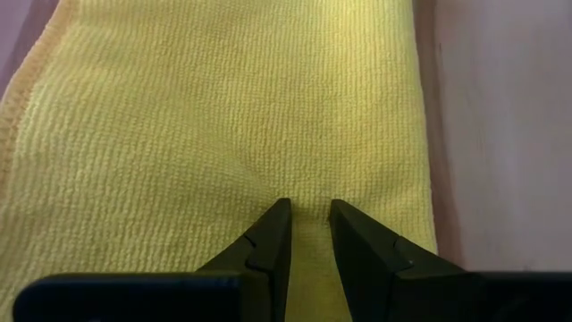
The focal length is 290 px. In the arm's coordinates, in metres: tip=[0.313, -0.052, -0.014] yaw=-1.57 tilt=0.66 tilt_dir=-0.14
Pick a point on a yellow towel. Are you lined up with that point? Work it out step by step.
Yellow towel: at (193, 108)
Where the gripper would land if it went straight down: (315, 214)
Gap right in the image ≈ -0.046 m
Gap up in the image ≈ 0.037 m
Image right, in the arm's axes = (cos(yaw), sin(yaw)) = (cos(-1.57), sin(-1.57)) = (0.001, -1.000)
Image up, in the arm's axes = (-sin(yaw), cos(yaw)) = (1.000, 0.001)
Move = gap right * image right + gap up * image up = -0.046 * (0.001, -1.000) + 0.037 * (1.000, 0.001) = (0.037, 0.046) m
Target = tip + move = (0.313, -0.052) + (0.037, 0.046) = (0.350, -0.006) m
Length of the move = sqrt(0.037^2 + 0.046^2) = 0.059 m
Lined up (within 0.02 m)? 0.059 >= 0.02, so no
